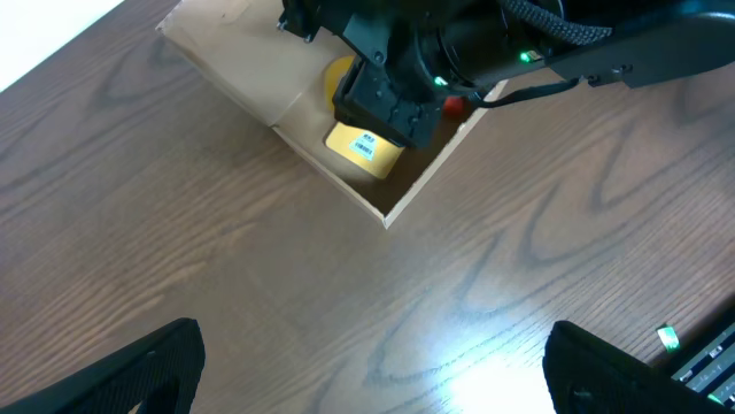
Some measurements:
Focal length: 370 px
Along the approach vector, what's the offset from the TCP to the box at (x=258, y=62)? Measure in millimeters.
314 mm ahead.
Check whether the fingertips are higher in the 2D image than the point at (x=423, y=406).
Yes.
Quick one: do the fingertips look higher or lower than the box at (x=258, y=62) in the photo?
In the photo, the fingertips appear lower than the box at (x=258, y=62).
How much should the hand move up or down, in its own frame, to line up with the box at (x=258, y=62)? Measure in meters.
The gripper should go 0.039 m up.
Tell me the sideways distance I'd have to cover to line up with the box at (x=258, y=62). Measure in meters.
0.108 m to the left, roughly.
